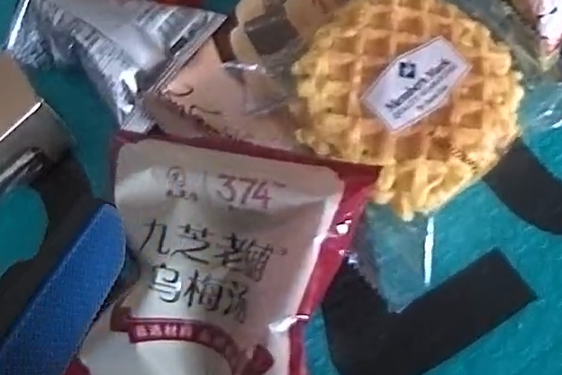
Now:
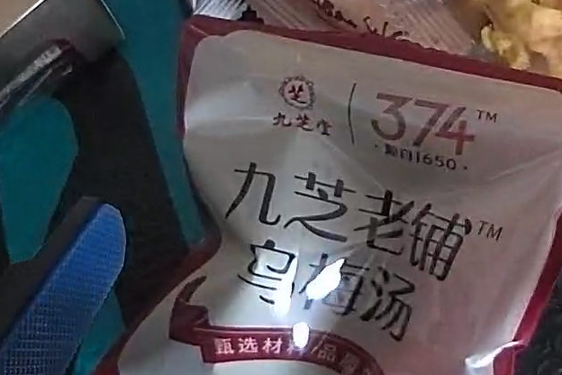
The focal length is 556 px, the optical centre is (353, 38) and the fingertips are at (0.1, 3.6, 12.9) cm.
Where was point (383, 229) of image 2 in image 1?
[232, 256]
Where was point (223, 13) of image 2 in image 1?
[138, 127]
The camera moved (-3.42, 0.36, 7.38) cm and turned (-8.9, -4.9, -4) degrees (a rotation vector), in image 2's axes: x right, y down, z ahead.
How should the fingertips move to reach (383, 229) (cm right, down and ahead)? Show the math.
Same point in image 1: (232, 256)
Lens distortion: too large to triangulate
Estimated depth ≈ 10.3 cm
Right of the camera ≈ 0.6 cm
Down from the camera ≈ 3.7 cm
Offset = (right, down, depth) − fingertips = (0.6, 3.7, 10.3) − (0.1, 3.6, 12.9) = (0.5, 0.1, -2.6) cm
If I closed now, would that point be between the fingertips? maybe
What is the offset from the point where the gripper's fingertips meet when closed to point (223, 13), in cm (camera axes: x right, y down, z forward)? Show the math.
Same point in image 1: (138, 127)
Lens distortion: too large to triangulate
Estimated depth ≈ 15.0 cm
Right of the camera = (x − centre x) × depth ÷ focal length = (223 − 353) × 15.0 ÷ 556 = -3.5 cm
Down from the camera = (y − centre y) × depth ÷ focal length = (13 − 38) × 15.0 ÷ 556 = -0.7 cm
Offset = (right, down, depth) − fingertips = (-3.5, -0.7, 15.0) − (0.1, 3.6, 12.9) = (-3.6, -4.3, 2.1) cm
If I closed now, would that point be between the fingertips? no
